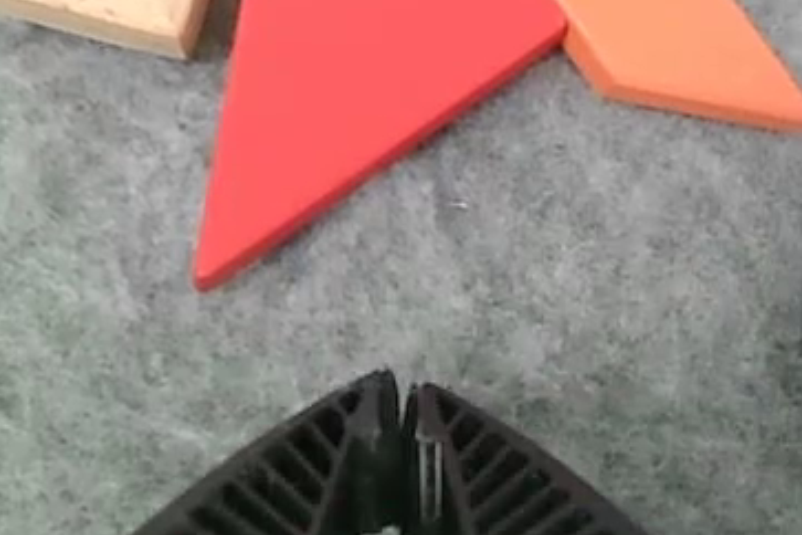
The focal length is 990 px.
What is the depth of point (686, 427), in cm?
15.4
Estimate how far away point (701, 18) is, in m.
0.159
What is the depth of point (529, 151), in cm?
15.9
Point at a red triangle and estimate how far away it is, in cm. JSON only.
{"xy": [392, 9], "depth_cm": 14.9}
